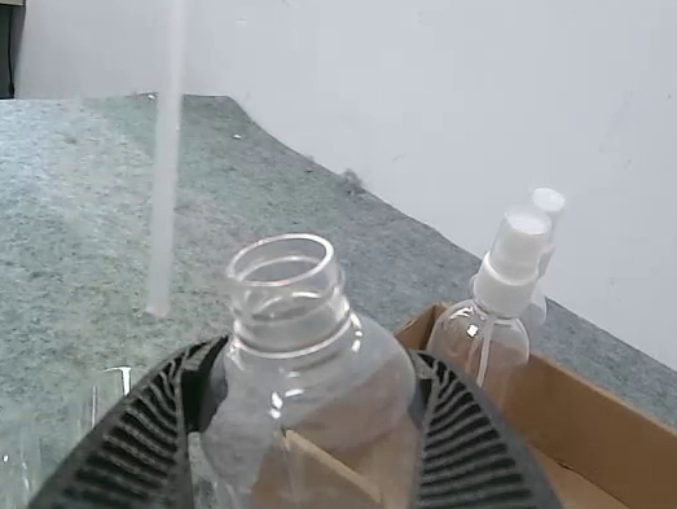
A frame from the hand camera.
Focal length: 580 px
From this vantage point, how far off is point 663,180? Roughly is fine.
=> 44 centimetres.
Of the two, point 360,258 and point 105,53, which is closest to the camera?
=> Point 360,258.
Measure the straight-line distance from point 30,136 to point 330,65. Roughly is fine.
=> 31 centimetres.
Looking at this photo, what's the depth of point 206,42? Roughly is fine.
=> 77 centimetres.
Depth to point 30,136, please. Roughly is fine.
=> 55 centimetres.
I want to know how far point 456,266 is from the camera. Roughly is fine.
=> 53 centimetres.
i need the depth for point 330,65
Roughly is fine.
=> 63 centimetres.
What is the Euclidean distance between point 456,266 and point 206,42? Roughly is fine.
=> 48 centimetres.
